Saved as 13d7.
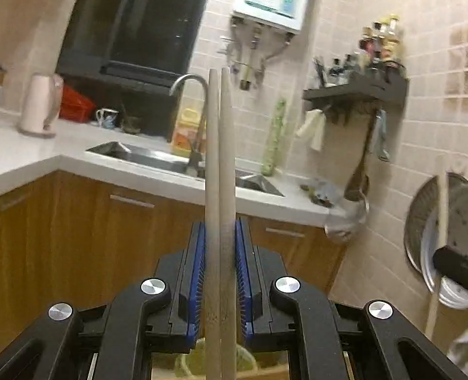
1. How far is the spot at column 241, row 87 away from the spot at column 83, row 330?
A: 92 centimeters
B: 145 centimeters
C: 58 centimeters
B: 145 centimeters
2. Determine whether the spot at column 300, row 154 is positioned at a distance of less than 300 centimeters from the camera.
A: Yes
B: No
A: Yes
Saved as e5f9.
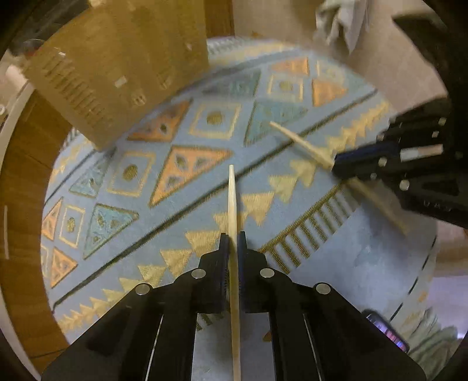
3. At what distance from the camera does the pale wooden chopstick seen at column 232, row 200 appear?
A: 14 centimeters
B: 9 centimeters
A: 14 centimeters
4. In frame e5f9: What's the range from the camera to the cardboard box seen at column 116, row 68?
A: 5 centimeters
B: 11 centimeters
B: 11 centimeters
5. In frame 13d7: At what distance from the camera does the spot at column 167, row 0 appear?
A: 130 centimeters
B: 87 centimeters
A: 130 centimeters
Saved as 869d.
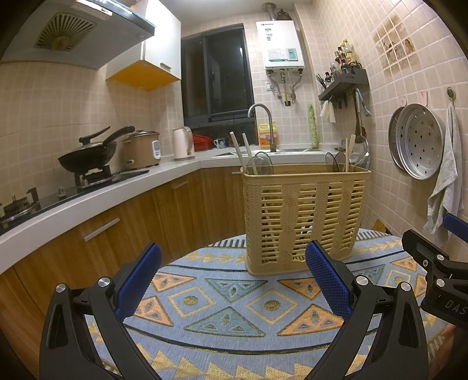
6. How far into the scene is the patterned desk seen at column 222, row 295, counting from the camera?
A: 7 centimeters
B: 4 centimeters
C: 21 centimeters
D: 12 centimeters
C: 21 centimeters
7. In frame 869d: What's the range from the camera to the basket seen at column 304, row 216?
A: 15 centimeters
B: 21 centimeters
B: 21 centimeters
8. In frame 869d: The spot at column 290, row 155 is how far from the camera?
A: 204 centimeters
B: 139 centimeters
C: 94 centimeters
C: 94 centimeters
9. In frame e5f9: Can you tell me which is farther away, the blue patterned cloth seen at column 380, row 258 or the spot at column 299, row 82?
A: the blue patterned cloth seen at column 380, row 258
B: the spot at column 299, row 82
B: the spot at column 299, row 82
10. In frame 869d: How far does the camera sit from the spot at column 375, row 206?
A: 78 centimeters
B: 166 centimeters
A: 78 centimeters
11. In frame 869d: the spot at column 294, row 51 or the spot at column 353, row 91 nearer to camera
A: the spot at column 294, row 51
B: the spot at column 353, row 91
B: the spot at column 353, row 91
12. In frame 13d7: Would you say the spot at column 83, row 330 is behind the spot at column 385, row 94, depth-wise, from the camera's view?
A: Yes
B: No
B: No
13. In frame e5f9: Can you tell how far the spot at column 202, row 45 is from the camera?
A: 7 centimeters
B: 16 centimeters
B: 16 centimeters
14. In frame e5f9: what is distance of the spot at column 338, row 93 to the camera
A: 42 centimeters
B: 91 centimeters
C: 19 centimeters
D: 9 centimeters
C: 19 centimeters
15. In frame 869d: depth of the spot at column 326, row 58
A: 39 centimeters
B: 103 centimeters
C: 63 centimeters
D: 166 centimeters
B: 103 centimeters
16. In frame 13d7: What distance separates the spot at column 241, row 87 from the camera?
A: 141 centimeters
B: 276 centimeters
A: 141 centimeters
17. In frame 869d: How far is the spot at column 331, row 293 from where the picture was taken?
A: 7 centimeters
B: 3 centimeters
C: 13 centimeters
A: 7 centimeters
